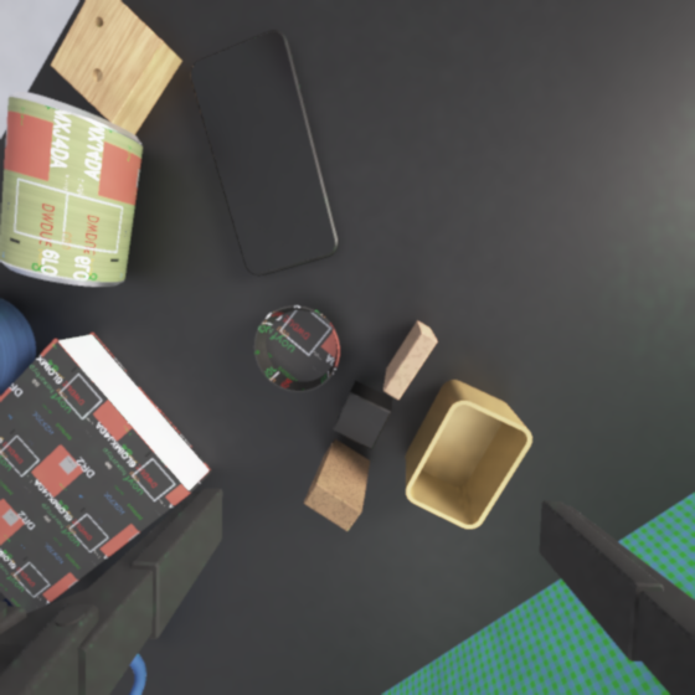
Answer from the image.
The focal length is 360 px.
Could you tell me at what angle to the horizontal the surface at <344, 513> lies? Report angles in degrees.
About 0°.
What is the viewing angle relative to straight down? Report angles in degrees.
About 14°.
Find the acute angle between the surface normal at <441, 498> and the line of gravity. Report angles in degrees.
About 90°.
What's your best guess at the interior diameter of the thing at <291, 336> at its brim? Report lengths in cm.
About 6.5 cm.
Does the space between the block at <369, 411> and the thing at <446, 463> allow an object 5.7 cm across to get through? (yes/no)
No.
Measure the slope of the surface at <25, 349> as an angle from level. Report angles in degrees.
About 72°.
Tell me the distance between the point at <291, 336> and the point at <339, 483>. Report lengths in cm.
About 11.7 cm.
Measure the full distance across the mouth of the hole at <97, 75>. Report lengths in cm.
About 0.9 cm.
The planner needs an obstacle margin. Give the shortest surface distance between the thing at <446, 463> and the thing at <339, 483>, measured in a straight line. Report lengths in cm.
About 2.9 cm.
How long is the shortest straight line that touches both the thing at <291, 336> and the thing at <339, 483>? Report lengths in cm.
About 5.0 cm.
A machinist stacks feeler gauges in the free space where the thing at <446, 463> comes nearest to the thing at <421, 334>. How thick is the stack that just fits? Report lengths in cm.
About 3.3 cm.
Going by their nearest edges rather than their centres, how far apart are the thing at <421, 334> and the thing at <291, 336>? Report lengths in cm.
About 3.7 cm.
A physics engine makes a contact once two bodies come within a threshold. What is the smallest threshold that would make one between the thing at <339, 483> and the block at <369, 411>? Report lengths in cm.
About 2.1 cm.
